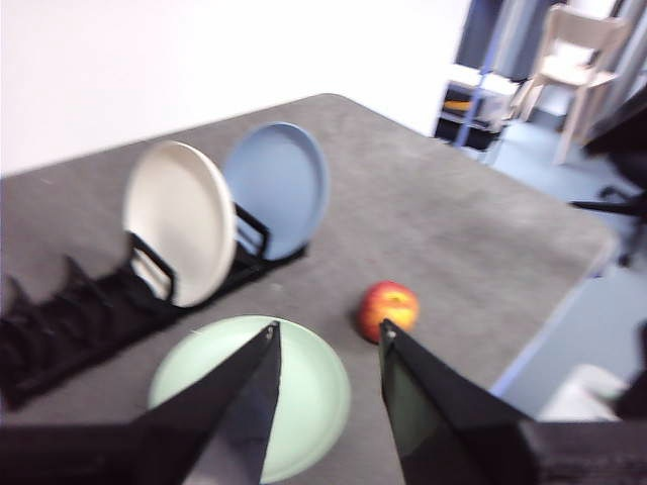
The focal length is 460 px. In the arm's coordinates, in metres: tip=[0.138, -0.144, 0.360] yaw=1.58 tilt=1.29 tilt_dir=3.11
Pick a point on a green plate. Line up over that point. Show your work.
Green plate: pixel (313, 406)
Spot straight below the gripper: below the image
Gap right in the image ≈ 0.027 m
Gap up in the image ≈ 0.215 m
Image right, in the arm's axes = (cos(yaw), sin(yaw)) = (cos(1.58), sin(1.58)) = (-0.009, 1.000)
Image up, in the arm's axes = (-sin(yaw), cos(yaw)) = (-1.000, -0.009)
Move = gap right × image right + gap up × image up = 0.027 × (-0.009, 1.000) + 0.215 × (-1.000, -0.009) = (-0.215, 0.025) m
Target = tip + move = (0.138, -0.144) + (-0.215, 0.025) = (-0.077, -0.119) m
Distance to move = √((-0.215)² + 0.025²) = 0.216 m
Already lined up (within 0.02 m)? 0.216 ≥ 0.02, so no
